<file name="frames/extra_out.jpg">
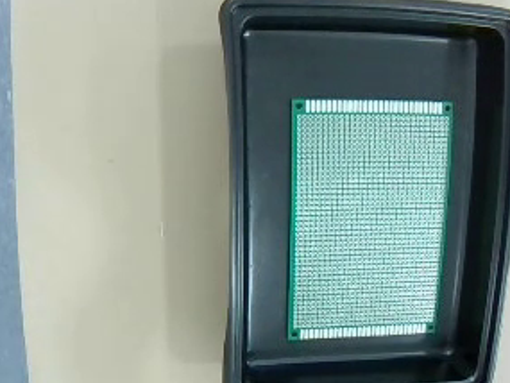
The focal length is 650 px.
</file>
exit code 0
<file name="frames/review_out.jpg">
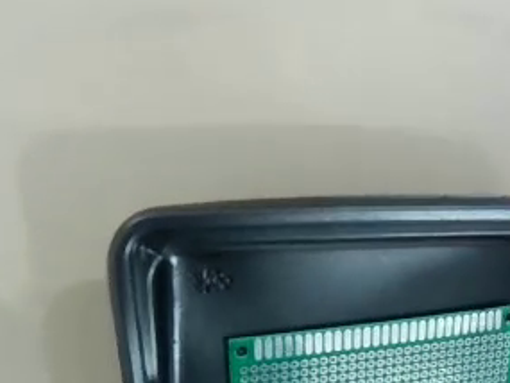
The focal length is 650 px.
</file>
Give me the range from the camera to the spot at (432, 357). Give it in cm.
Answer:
15.1
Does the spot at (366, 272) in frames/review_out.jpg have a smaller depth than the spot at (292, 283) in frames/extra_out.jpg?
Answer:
Yep.
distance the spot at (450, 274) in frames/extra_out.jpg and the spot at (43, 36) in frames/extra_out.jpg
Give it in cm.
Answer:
22.9
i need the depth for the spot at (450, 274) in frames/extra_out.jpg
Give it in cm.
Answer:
32.1
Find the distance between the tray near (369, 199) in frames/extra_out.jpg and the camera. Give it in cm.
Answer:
30.9
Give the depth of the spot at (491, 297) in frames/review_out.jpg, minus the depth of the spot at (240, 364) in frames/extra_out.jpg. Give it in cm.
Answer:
-13.6
